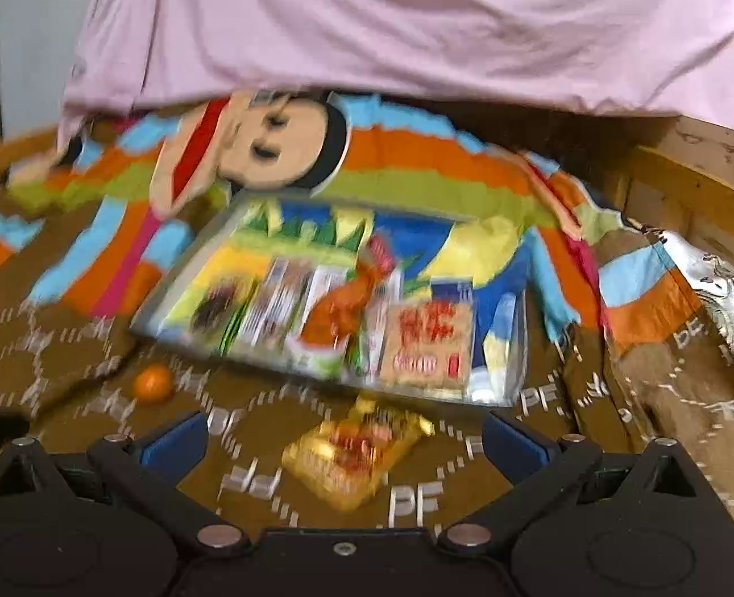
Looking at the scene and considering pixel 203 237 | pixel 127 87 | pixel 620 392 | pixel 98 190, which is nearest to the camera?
pixel 620 392

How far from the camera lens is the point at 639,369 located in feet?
0.995

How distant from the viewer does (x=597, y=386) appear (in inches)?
12.02

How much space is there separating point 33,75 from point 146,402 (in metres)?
1.346

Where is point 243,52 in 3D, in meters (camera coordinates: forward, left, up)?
(0.669, 0.222, 0.459)

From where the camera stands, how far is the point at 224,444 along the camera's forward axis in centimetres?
27.1

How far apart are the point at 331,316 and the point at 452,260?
0.604 ft

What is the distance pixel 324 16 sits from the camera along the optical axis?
24.74 inches

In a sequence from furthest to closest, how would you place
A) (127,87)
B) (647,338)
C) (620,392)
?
(127,87) > (647,338) > (620,392)

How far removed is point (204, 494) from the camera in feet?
0.757

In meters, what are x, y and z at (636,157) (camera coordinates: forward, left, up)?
(0.559, -0.438, 0.229)

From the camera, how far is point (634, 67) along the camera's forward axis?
47.7 cm

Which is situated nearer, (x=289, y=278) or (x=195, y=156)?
(x=289, y=278)

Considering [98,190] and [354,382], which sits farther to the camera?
[98,190]

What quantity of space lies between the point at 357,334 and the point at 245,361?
9.4 cm

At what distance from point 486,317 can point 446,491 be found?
193mm

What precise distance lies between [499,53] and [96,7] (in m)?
0.861

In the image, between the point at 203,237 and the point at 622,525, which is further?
the point at 203,237

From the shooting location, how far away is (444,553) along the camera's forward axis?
52 mm

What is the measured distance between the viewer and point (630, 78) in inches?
19.11

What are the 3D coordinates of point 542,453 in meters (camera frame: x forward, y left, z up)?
(0.091, -0.042, -0.036)

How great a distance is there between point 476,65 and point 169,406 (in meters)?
0.616

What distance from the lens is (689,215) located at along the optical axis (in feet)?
1.434
